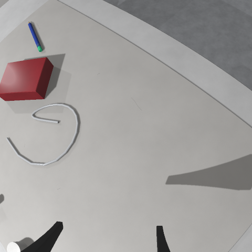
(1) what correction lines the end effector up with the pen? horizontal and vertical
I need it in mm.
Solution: left by 181 millimeters, up by 225 millimeters
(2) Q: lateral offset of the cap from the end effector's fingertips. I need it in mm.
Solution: left by 137 millimeters
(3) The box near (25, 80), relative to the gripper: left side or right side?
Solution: left
